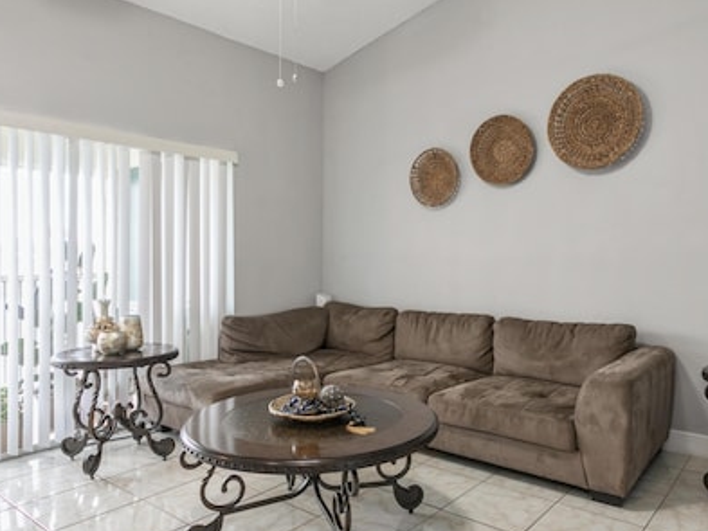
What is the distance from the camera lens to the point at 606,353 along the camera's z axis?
3.00 m

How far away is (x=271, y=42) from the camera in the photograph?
4257mm

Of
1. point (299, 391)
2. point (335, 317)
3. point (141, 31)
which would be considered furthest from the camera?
point (335, 317)

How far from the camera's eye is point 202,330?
4.12 m

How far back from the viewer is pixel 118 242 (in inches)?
142

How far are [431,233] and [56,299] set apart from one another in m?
2.55

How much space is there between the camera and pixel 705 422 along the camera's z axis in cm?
291

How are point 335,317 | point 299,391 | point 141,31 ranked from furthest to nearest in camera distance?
point 335,317, point 141,31, point 299,391

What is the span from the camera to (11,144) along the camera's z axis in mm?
3175

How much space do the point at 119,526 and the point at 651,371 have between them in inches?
101

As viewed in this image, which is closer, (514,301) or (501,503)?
(501,503)

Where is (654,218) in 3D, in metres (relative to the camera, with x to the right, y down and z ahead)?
(1.83, -0.28, 3.04)

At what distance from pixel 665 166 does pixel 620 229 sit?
454 mm

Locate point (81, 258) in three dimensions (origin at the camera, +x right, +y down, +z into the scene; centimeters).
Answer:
(-167, -5, 348)

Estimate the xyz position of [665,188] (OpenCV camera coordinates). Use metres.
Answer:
(1.87, -0.46, 2.99)

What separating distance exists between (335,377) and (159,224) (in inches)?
63.7

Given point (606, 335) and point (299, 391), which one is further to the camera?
point (606, 335)

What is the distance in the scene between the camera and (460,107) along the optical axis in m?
3.94

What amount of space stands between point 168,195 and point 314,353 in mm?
1601

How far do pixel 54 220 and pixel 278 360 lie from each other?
168cm

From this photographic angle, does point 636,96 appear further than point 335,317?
No

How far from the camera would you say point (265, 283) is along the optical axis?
452 centimetres

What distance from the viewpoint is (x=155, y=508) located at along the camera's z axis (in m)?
2.60
